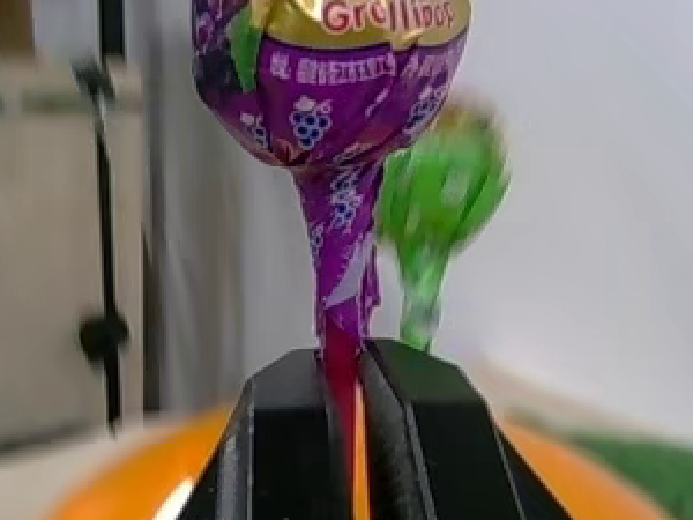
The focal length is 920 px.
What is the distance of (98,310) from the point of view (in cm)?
102.2

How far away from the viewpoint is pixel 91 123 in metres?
0.982

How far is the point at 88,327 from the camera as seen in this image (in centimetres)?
101.4

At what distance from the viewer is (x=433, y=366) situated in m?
0.096

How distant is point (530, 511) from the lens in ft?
0.224

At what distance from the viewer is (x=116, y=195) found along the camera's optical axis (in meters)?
1.009

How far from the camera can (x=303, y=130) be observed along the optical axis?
0.340 ft

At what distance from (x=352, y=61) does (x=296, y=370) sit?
3.5 centimetres

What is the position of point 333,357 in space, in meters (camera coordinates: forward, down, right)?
(0.108, 0.011, -0.002)

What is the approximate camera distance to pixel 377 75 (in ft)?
0.338

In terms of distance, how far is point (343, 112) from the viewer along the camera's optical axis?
0.104m

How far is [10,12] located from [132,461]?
844 mm

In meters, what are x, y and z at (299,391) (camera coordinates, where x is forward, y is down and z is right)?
(0.084, 0.012, -0.004)

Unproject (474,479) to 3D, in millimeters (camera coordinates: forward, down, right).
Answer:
(70, 17, 10)
